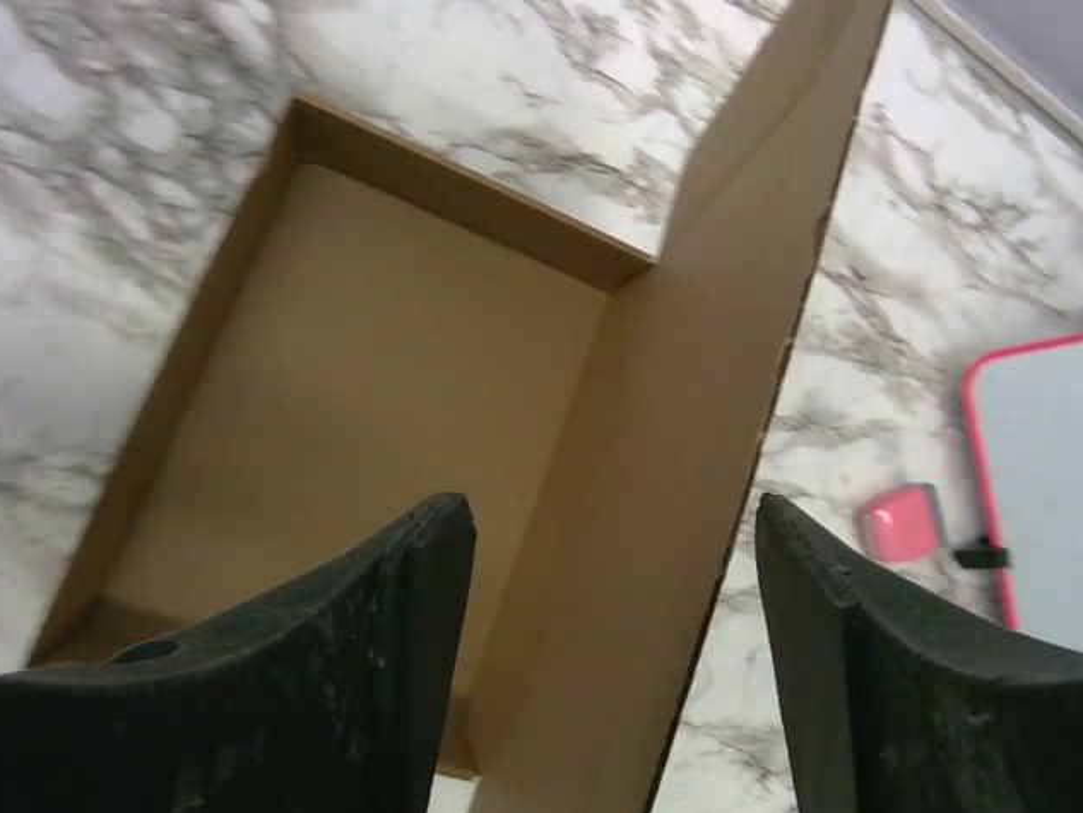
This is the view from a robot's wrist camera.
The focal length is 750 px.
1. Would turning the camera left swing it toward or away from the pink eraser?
away from
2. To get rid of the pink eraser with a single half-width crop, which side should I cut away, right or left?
right
